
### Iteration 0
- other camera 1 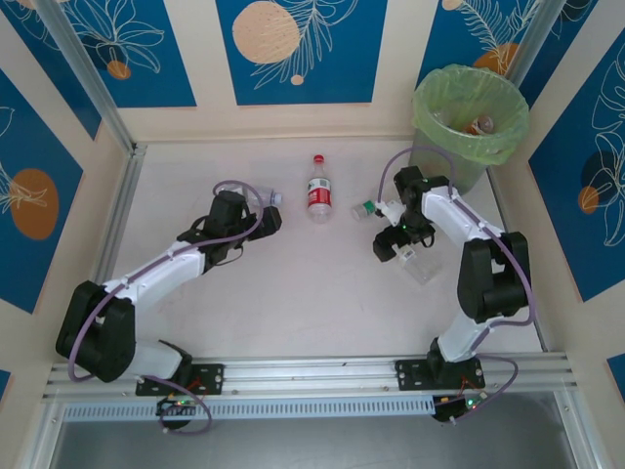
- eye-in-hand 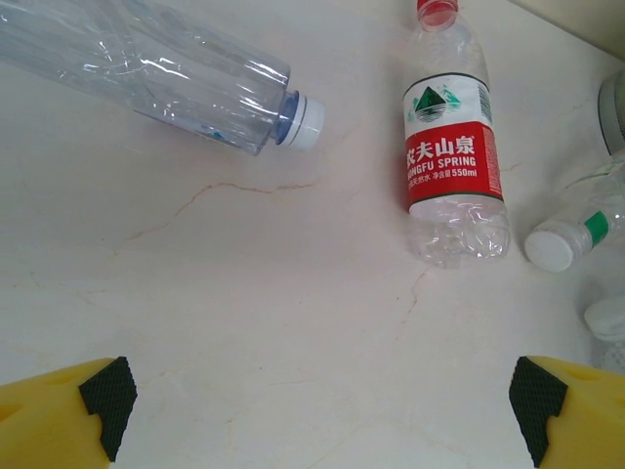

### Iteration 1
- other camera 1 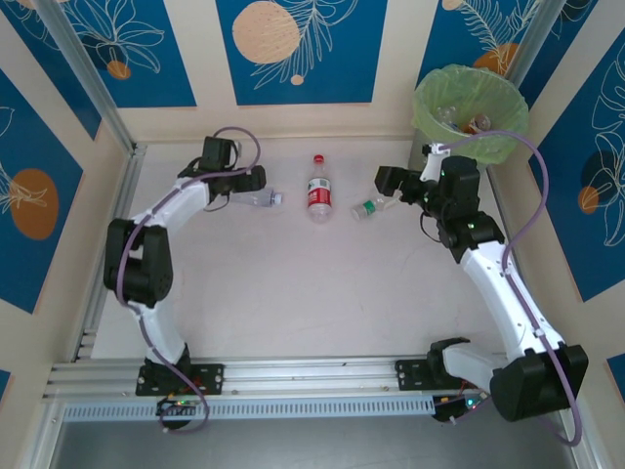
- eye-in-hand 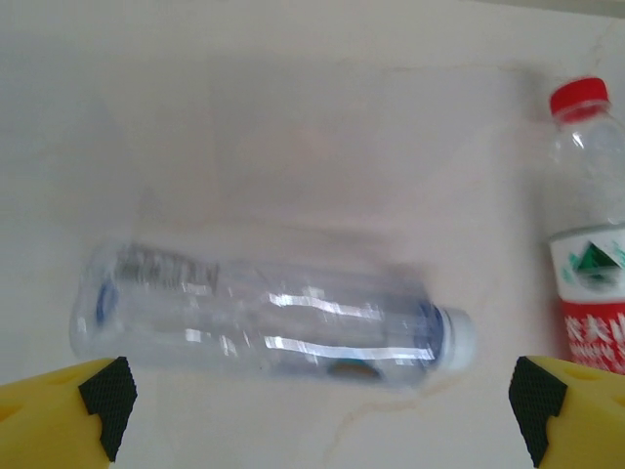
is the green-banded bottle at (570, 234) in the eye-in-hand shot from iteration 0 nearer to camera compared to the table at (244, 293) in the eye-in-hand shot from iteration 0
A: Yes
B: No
B
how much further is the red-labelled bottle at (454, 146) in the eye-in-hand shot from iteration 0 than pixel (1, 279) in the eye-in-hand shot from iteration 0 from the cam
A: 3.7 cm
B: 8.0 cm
B
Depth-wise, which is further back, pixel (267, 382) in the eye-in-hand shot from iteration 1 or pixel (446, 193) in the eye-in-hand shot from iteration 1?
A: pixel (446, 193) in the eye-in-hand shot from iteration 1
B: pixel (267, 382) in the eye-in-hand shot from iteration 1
A
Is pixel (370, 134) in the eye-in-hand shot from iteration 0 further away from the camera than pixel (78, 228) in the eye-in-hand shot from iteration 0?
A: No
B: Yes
B
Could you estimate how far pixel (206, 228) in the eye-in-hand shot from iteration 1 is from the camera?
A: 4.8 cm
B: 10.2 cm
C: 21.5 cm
C
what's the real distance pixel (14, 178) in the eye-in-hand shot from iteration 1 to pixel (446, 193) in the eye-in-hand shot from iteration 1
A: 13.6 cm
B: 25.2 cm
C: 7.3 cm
B
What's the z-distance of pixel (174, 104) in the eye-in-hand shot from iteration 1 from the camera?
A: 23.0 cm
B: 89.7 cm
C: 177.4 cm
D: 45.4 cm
A
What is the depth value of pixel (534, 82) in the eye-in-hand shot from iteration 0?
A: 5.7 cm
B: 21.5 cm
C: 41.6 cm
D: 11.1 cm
C
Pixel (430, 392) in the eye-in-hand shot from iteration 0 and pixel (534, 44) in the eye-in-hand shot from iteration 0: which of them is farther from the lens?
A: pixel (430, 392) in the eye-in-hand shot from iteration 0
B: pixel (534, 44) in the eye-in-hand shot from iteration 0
B
